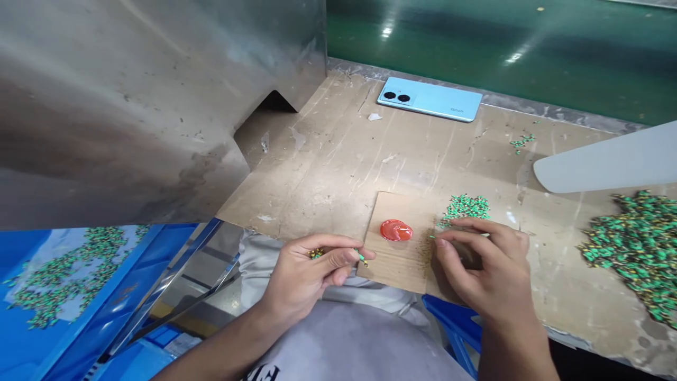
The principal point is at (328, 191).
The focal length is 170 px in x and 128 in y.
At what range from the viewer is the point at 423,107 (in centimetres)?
27.5

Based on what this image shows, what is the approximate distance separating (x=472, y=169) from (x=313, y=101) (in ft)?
0.988

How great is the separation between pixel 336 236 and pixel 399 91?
0.330 metres

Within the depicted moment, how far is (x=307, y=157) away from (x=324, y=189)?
0.076 m

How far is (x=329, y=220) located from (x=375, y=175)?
115mm

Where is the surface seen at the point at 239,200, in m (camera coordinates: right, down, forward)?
(-0.138, 0.019, 0.256)

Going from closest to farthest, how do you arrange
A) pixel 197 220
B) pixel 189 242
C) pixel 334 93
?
pixel 197 220 < pixel 334 93 < pixel 189 242

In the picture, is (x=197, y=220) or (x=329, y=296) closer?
(x=197, y=220)

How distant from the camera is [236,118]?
0.607 feet

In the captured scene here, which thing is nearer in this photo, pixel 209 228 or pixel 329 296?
pixel 329 296

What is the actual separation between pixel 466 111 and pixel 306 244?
367mm

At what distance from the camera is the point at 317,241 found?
0.170 meters

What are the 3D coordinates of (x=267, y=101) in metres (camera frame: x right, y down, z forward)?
(-0.108, -0.214, 0.297)

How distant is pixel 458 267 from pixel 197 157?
1.057 feet

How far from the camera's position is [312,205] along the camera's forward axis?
249mm

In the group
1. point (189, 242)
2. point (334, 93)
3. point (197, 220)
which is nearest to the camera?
point (197, 220)

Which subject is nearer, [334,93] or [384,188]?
[384,188]

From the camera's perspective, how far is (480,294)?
167mm

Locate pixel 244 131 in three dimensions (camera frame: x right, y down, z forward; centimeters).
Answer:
(-14.5, -13.9, 28.9)

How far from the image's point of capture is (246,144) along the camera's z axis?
11.06 inches

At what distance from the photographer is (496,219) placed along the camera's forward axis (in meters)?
0.235

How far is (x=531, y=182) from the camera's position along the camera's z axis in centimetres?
24.8

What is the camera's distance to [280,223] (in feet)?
0.805
